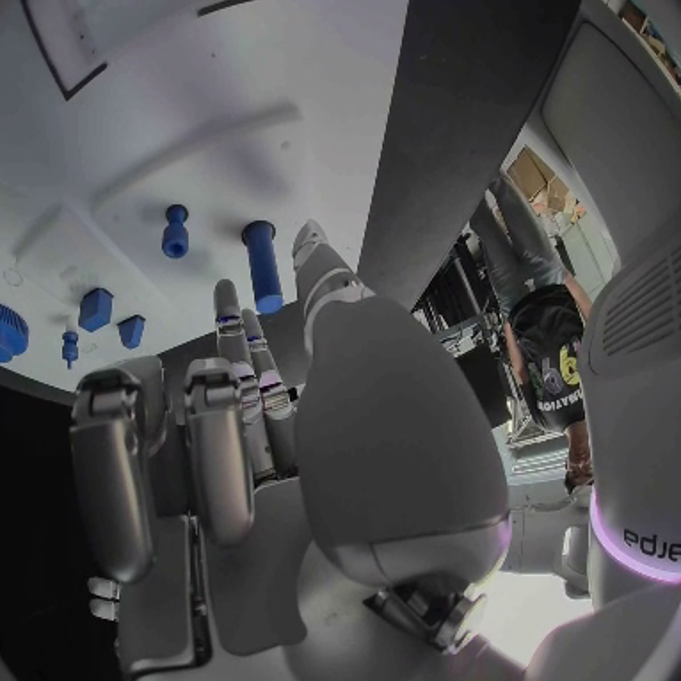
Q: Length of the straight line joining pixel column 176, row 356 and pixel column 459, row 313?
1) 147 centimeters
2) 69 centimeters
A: 1)
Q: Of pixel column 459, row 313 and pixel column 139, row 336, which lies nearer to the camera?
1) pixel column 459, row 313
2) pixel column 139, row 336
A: 2)
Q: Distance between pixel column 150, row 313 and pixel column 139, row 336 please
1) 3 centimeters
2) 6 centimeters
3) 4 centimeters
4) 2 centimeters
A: 4)
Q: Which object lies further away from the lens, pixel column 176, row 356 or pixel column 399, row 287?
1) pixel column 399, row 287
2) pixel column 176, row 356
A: 1)
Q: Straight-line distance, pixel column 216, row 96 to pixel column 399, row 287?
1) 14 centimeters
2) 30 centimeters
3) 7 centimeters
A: 2)
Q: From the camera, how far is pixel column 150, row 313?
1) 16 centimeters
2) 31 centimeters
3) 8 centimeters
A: 1)
